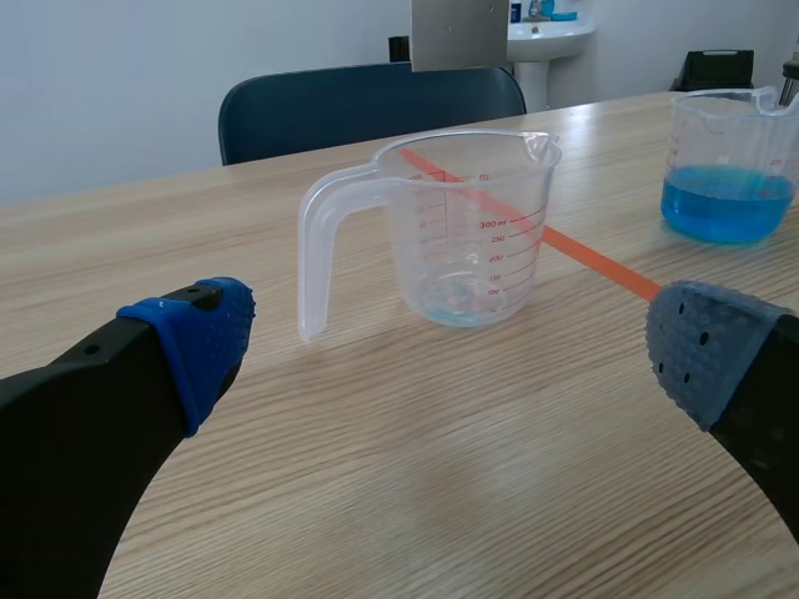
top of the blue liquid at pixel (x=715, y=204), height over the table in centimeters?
It reaches 5.2cm.

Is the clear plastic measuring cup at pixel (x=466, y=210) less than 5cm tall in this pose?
no

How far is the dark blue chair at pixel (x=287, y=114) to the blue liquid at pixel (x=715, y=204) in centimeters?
roughly 52.9cm

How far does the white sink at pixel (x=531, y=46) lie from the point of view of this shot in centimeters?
Somewhere near 201.9cm.

